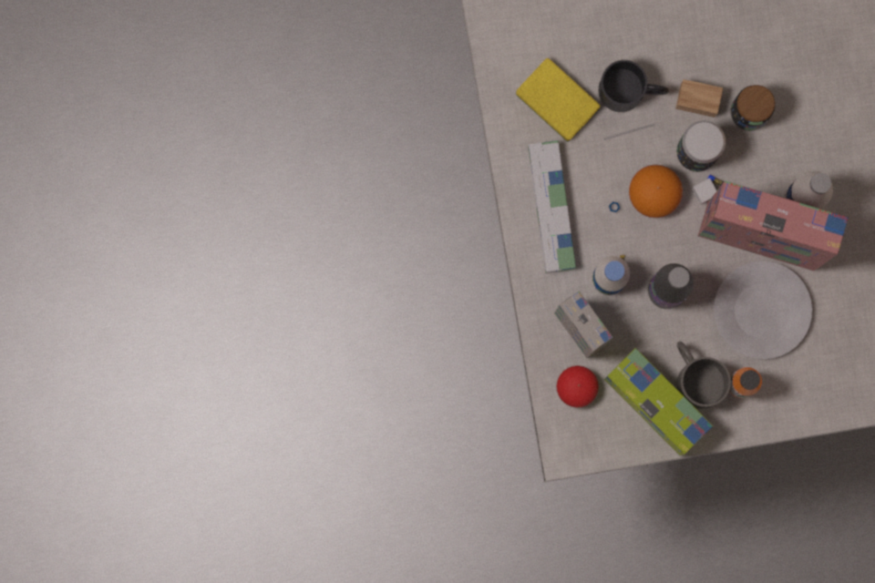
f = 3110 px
The distance from the camera to the mug at pixel column 702, row 380 is four hundred eighty-five centimetres.
Between the bottle at pixel column 745, row 383 and the mug at pixel column 702, row 380, the distance is fourteen centimetres.
From the viewpoint of this photo, the sponge at pixel column 557, row 99 is four hundred eighty-five centimetres away.
The Euclidean distance from the box at pixel column 658, row 402 to the spot at pixel column 621, row 389 measures six centimetres.
The box at pixel column 658, row 402 sits four hundred seventy-five centimetres from the camera.
Looking through the camera, the bottle at pixel column 745, row 383 is about four hundred seventy-two centimetres away.
